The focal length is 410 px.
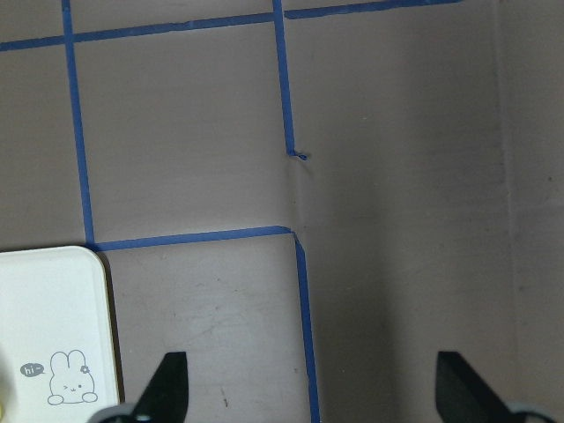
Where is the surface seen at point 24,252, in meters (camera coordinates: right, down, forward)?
(-0.301, 0.046, 0.472)

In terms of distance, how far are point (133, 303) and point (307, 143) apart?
0.273 meters

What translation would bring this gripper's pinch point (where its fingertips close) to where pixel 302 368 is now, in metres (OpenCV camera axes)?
(0.009, 0.123, 0.313)

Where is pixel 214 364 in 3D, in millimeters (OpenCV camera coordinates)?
(-81, 176, 475)

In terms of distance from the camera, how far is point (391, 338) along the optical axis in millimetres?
470

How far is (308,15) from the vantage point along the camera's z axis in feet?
1.511

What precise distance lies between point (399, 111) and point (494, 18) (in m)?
0.148

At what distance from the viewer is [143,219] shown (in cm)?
47.2

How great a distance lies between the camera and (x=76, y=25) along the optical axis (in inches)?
18.38

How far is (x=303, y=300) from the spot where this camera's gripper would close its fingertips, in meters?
0.314

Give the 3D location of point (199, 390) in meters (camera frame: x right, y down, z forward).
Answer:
(-0.099, 0.207, 0.476)

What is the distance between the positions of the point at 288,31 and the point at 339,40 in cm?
5.9

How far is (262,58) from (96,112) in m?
0.200

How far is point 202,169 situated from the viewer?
1.538 ft

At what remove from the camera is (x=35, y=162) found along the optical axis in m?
0.473

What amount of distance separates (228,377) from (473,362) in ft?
0.928

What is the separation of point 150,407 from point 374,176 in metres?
0.392

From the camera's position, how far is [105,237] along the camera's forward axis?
0.474 meters

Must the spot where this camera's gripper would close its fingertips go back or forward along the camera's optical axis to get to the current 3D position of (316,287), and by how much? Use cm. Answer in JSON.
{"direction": "forward", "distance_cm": 31.0}

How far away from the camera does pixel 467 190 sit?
0.463 metres

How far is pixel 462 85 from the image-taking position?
0.459m

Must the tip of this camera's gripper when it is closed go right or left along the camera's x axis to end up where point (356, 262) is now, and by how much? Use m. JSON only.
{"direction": "right", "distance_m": 0.070}
